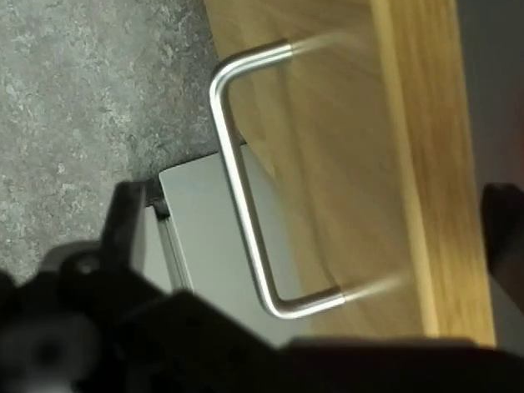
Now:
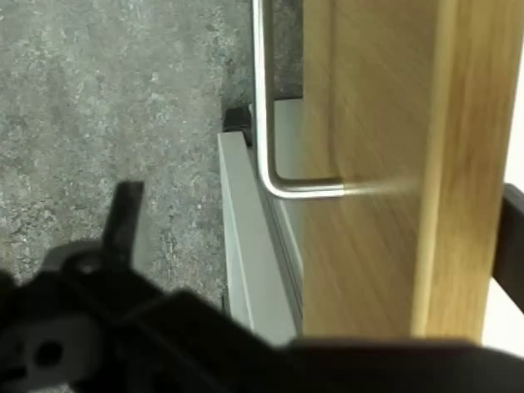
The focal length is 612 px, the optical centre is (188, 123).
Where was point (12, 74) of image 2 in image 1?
out of view
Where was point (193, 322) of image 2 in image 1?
on the gripper
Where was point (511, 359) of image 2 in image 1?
on the gripper
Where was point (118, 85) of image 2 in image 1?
[27, 185]
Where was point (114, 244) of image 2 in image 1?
on the gripper
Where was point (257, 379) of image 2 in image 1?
on the gripper
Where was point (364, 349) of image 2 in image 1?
on the gripper
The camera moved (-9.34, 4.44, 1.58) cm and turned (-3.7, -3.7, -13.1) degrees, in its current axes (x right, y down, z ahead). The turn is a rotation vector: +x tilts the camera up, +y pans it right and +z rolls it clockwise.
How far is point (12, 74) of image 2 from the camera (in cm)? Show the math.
Same point in image 1: out of view, so can't triangulate
Depth: about 101.2 cm
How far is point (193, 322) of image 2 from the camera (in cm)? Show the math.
Same point in image 1: it moves with the camera, so can't triangulate
Depth: about 9.2 cm
